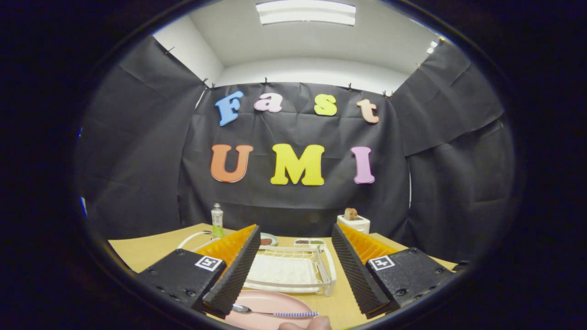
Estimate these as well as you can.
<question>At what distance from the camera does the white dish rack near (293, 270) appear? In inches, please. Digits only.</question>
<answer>14.7</answer>
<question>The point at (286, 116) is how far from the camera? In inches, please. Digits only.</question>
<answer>40.4</answer>
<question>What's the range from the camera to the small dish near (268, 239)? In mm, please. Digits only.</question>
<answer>661</answer>
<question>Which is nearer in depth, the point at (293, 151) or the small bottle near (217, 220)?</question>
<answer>small bottle near (217, 220)</answer>
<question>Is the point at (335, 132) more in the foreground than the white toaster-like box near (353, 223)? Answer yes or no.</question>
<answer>no</answer>
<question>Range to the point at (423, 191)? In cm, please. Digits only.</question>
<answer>73.2</answer>
